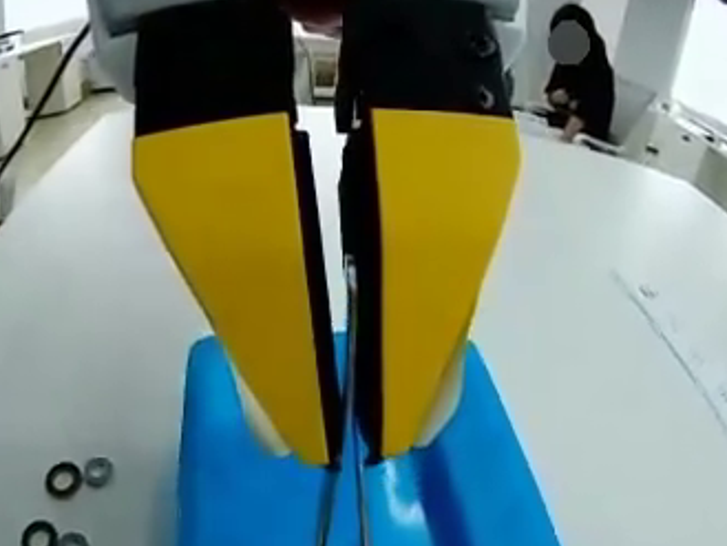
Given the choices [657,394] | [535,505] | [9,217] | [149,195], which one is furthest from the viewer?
[9,217]

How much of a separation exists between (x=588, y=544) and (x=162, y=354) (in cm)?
24.3

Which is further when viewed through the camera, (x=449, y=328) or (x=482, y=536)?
(x=482, y=536)

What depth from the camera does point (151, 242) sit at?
1.088ft

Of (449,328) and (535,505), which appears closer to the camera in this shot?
(449,328)

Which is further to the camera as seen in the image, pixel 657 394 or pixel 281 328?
pixel 657 394

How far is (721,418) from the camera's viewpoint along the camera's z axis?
0.844ft

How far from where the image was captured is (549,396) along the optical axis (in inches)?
9.92

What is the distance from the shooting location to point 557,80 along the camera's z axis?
1943 millimetres

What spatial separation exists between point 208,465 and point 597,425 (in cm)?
21.4

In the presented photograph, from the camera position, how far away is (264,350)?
0.06 metres

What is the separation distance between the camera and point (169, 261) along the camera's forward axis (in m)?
0.31

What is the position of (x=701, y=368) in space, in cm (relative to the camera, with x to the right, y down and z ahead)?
(27.7, 6.2, 30.3)

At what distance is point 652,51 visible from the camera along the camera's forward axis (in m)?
3.29

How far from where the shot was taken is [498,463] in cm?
15.9

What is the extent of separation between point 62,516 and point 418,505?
0.16m

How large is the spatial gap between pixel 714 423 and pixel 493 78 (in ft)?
1.08

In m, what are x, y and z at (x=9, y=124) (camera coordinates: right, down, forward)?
(-2.474, -1.221, 2.534)

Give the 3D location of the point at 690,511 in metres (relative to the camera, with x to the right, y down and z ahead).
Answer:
(0.190, 0.123, 0.191)

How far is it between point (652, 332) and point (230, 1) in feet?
1.26

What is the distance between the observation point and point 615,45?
10.692 ft

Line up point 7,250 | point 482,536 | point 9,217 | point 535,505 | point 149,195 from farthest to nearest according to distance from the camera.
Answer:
point 9,217 > point 7,250 > point 482,536 > point 535,505 > point 149,195

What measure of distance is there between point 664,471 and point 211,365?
0.826 feet
